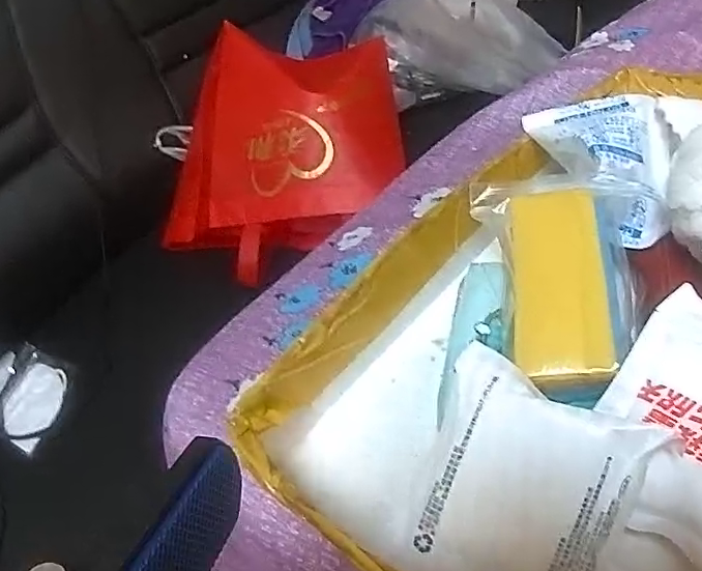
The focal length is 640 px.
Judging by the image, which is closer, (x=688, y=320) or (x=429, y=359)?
(x=688, y=320)

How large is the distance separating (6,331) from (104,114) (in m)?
0.358

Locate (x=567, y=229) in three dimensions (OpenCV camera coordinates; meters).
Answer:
(0.078, -0.020, 0.219)

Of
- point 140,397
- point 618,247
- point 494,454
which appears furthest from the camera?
point 140,397

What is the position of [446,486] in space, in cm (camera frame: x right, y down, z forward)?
(2.7, 6.0, 18.2)

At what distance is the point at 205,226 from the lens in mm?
826

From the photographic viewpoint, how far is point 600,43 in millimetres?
421

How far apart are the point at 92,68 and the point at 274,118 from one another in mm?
371

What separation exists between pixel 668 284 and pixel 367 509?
0.137 m

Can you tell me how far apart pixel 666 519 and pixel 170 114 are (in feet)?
3.214

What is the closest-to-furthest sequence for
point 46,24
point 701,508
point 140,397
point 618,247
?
point 701,508
point 618,247
point 140,397
point 46,24

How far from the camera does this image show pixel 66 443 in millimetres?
711

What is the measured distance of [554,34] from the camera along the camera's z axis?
106.0cm

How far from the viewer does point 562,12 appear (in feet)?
3.582

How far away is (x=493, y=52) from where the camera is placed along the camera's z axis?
0.974 meters

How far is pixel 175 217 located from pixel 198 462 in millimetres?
846

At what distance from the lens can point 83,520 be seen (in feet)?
2.079

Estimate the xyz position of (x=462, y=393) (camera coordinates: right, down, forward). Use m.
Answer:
(0.034, 0.033, 0.192)

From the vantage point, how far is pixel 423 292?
24.8 centimetres

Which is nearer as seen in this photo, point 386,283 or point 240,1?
point 386,283

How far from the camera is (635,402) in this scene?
17.2cm

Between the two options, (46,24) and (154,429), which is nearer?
(154,429)

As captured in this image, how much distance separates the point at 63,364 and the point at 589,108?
2.500ft
